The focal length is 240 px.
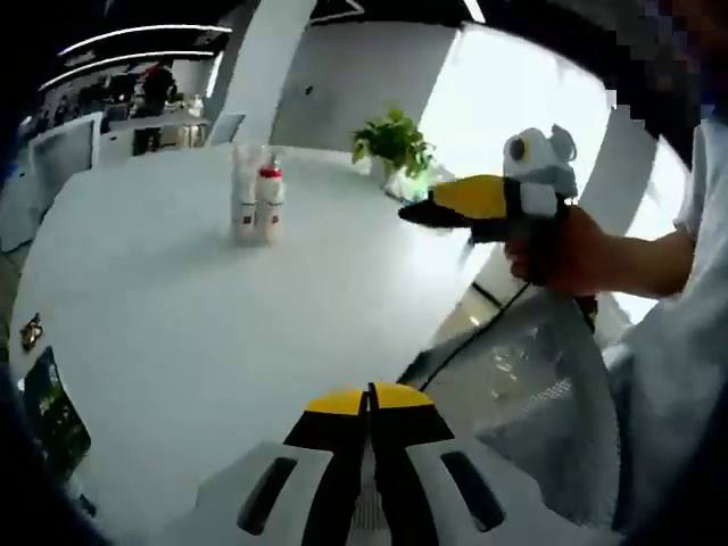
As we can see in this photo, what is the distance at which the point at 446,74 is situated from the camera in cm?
183.0

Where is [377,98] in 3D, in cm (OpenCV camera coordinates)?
(9.7, -200.4, 224.8)

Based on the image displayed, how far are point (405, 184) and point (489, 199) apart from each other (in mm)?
962

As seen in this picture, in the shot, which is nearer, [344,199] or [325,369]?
[325,369]

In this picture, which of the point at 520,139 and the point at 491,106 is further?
the point at 491,106

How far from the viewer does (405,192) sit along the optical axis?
39.38 inches

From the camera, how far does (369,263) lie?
48.4 cm

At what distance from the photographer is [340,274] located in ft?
1.38

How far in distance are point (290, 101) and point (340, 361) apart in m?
3.75

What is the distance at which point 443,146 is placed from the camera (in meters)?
2.18

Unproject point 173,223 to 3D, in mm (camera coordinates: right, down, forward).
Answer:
(-382, -97, 351)

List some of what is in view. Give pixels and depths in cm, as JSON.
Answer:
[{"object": "tabletop", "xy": [205, 330], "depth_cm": 23.4}]

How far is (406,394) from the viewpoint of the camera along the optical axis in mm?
93

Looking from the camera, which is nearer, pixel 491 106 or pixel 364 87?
pixel 491 106

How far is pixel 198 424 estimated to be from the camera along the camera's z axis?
0.15m

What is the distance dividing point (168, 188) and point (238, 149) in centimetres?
35.3

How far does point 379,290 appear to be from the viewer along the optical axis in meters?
0.42

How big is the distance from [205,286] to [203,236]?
0.443 ft
